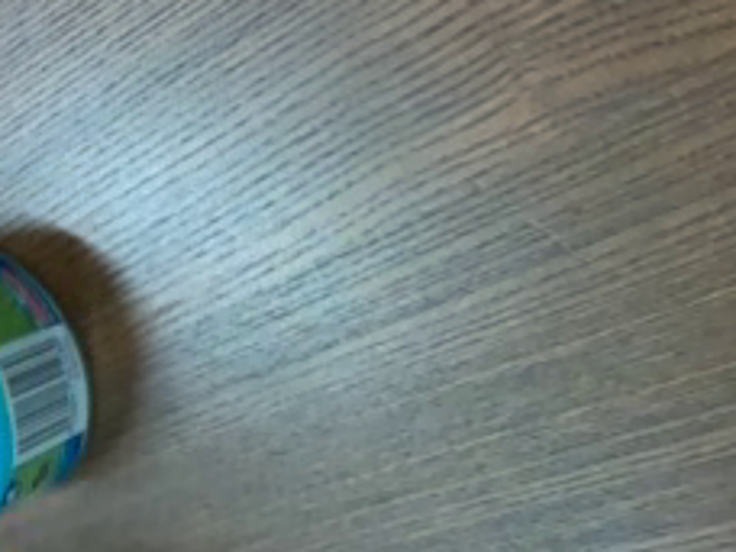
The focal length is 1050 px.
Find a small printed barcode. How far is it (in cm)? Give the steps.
Position in the image: (37, 363)
Endpoints: (32, 338), (55, 446)
Size in the image = sqrt((55 - 32)**2 + (446 - 338)**2) = 110 px
Physical size ~ 2.8 cm
Distance from the camera = focal length * physical size / size in the image = 1050 * 2.8 / 110 = 26.7 cm
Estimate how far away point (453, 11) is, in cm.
21.4
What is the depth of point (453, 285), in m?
0.230
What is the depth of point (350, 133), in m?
0.229
